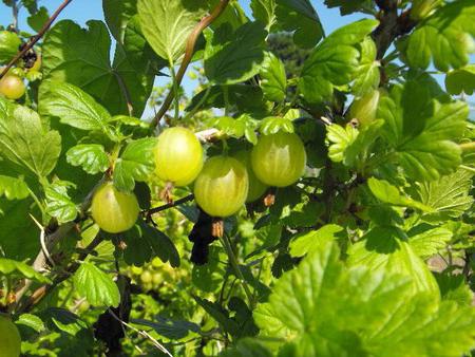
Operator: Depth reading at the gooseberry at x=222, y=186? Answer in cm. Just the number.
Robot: 24.2
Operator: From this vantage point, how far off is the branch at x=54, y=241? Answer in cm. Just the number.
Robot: 26.5
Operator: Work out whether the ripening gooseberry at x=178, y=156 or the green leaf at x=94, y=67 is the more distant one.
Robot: green leaf
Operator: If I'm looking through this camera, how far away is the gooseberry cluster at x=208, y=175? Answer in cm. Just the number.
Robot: 24.5
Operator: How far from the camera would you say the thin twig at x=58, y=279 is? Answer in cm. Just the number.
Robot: 30.4
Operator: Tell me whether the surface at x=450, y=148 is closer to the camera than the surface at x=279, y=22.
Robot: Yes
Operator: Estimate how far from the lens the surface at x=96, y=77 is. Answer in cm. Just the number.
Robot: 29.9
